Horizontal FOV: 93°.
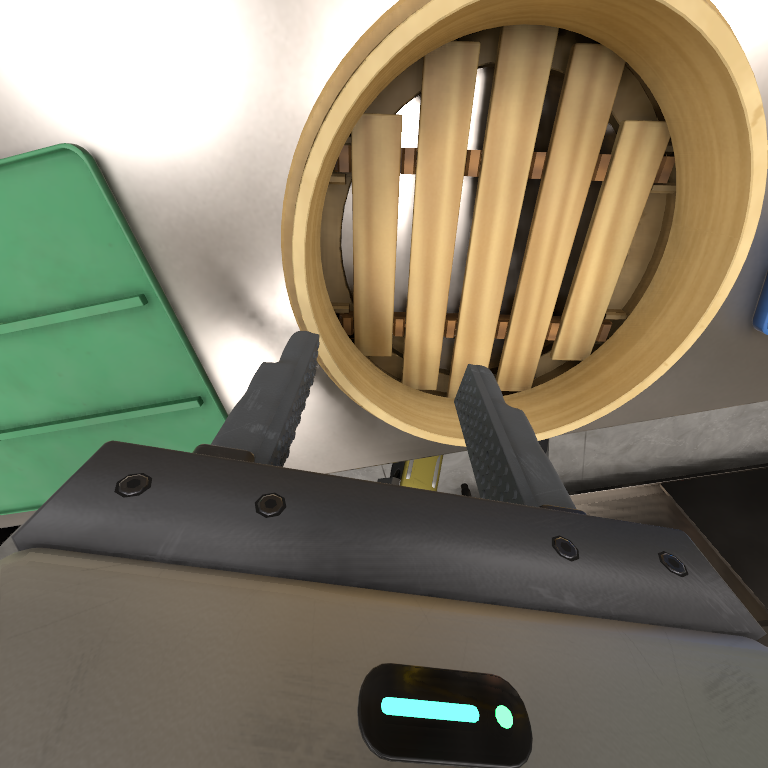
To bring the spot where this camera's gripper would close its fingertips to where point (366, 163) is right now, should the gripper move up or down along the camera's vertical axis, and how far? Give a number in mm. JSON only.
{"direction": "up", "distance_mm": 129}

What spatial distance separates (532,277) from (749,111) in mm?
121

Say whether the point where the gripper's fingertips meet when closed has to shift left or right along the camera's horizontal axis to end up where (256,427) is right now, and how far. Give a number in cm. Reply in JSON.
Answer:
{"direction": "left", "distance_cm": 3.4}

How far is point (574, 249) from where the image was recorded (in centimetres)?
27.5

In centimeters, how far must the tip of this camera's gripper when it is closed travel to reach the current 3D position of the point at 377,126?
15.7

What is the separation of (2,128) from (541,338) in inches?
15.66

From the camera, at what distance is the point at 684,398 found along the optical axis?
1.134ft

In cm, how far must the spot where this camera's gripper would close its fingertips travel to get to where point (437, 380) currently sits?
15.7

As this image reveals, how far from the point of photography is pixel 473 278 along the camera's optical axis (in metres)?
0.259

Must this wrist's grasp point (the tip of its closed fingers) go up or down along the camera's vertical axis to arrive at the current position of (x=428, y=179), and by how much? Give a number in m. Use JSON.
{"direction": "up", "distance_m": 0.122}

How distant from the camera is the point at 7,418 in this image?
0.356 m

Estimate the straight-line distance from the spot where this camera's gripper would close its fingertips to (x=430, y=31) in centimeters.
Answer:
14.6

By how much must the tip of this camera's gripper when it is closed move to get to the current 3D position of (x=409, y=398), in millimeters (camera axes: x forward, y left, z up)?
(136, -18, -18)

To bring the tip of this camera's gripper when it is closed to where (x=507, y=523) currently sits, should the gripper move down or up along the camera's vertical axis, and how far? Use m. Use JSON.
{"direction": "down", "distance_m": 0.031}

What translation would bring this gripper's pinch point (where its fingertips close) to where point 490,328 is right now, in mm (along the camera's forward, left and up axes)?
(126, -79, 37)

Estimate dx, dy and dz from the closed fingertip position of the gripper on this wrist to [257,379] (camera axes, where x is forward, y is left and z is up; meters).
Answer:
(-0.045, 0.040, -0.005)

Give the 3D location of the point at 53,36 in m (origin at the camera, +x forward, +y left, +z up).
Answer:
(0.214, 0.195, 0.205)

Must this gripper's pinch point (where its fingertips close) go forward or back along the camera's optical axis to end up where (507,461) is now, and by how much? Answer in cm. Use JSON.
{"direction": "back", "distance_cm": 5.1}

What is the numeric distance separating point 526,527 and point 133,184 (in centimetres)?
32.1

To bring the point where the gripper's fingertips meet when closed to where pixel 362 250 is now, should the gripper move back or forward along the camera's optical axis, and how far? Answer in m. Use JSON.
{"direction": "forward", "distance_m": 0.097}
